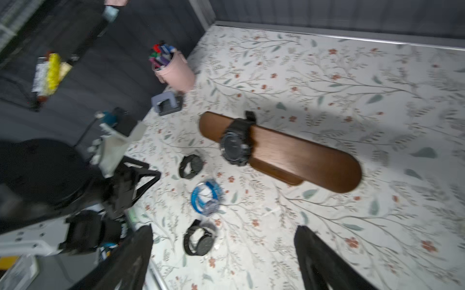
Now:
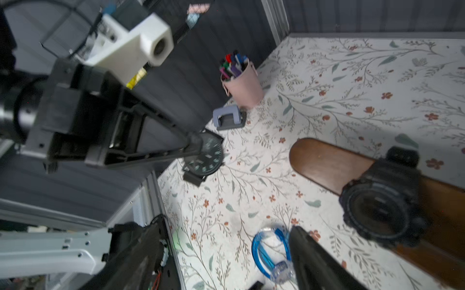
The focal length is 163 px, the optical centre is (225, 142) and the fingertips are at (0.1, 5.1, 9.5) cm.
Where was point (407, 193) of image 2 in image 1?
[240, 134]
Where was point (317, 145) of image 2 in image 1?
[211, 116]
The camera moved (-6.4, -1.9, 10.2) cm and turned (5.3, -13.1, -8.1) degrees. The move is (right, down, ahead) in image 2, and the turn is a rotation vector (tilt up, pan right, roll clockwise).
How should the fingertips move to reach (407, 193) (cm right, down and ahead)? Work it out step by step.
Match in image 1: (240, 134)
Lens distortion: small
Corrected for the turn = (240, 134) rotated by (-5.3, 13.1, 8.1) degrees = (279, 154)
Disparity in x = 279 - 407 = -128 px
Pixels from centre = 279 - 225 = 54 px
Depth = (focal length * move right - pixels from centre * move ahead) / disparity = (163 * (-6.4) - 54 * 10.2) / (-128) = (-1043.2 - 550.8) / (-128) = -1594 / (-128) = 12.5 cm
Right of the camera ≈ 14.1 cm
Down from the camera ≈ 3.7 cm
From the fingertips = (right, down, depth) - fingertips = (14.1, 3.7, 12.5) - (0.1, 5.1, 9.5) = (14.0, -1.4, 3.0) cm
Between the fingers? no
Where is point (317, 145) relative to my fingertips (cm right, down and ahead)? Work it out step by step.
Match in image 1: (211, 116)
Lens distortion: small
Corrected for the turn = (211, 116) rotated by (-5.3, 13.1, 8.1) degrees = (251, 132)
Disparity in x = 251 - 317 = -66 px
Pixels from centre = 251 - 225 = 26 px
Depth = (focal length * move right - pixels from centre * move ahead) / disparity = (163 * (-6.4) - 26 * 10.2) / (-66) = (-1043.2 - 265.2) / (-66) = -1308.4 / (-66) = 19.8 cm
Right of the camera = (x - centre x) * depth / focal length = (317 - 225) * 19.8 / 163 = 11.2 cm
Down from the camera = (y - centre y) * depth / focal length = (145 - 142) * 19.8 / 163 = 0.4 cm
From the fingertips = (right, down, depth) - fingertips = (11.2, 0.4, 19.8) - (0.1, 5.1, 9.5) = (11.1, -4.7, 10.3) cm
Between the fingers? no
